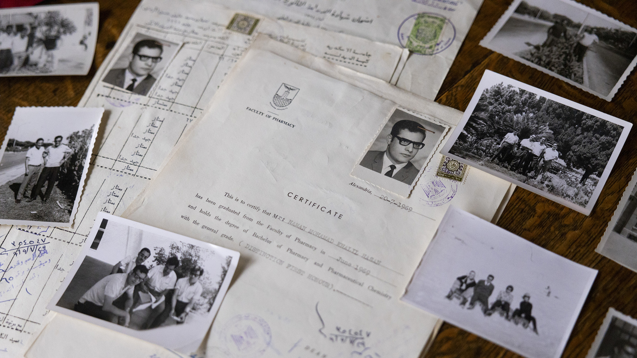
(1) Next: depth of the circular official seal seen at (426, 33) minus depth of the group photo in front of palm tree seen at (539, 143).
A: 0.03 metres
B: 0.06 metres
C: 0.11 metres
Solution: B: 0.06 metres
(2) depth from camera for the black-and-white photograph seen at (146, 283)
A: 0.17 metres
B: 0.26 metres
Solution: B: 0.26 metres
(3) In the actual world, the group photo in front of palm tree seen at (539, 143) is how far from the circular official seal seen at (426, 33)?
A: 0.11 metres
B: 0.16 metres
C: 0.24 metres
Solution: A: 0.11 metres
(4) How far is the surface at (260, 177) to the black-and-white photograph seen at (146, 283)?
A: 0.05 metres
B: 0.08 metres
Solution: B: 0.08 metres
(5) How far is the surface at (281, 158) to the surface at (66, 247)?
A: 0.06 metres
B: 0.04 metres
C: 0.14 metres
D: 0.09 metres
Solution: C: 0.14 metres
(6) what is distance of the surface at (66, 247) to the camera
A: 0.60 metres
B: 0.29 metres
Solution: B: 0.29 metres
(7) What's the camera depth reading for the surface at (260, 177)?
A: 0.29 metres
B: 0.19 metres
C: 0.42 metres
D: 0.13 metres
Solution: A: 0.29 metres
